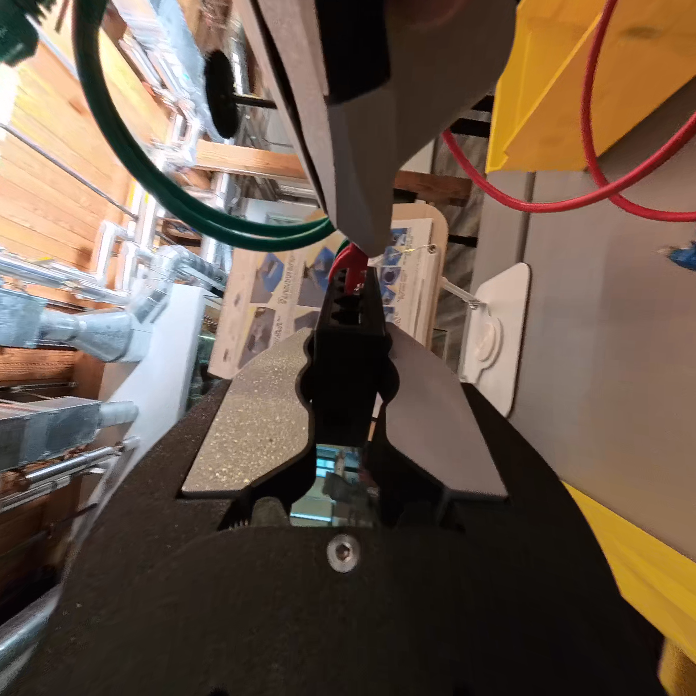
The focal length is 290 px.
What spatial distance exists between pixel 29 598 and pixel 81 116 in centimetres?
412.4

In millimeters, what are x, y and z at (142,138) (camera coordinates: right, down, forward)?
(-1845, -1878, 2619)

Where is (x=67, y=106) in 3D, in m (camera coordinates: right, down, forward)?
(-2.238, -1.928, 2.331)

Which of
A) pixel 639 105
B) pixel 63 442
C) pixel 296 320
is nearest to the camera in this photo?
pixel 639 105

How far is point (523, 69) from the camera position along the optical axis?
1.136 ft

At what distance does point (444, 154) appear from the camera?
4.205m

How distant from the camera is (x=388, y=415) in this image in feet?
0.266

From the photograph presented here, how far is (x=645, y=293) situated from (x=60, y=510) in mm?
4022

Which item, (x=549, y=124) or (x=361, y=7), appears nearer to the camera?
(x=361, y=7)

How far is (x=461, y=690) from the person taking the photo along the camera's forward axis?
0.037 meters

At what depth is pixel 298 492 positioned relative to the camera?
0.075 m

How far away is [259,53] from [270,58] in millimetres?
16

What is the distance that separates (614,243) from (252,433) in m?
0.357

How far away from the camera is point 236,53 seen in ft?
10.911

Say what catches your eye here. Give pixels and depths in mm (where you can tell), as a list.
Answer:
- switch (348, 361): 100 mm
- blue cord (682, 256)

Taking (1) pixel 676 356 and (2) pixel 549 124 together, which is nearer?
(1) pixel 676 356

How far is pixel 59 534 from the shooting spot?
263.2cm

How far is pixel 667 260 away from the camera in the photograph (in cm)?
22.3
